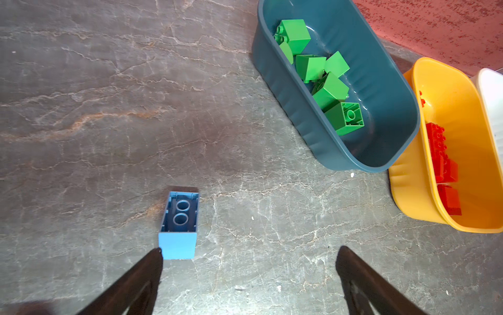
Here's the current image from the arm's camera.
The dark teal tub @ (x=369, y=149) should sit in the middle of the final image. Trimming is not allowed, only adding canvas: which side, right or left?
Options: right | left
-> right
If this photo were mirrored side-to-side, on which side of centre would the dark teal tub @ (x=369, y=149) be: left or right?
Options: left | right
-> left
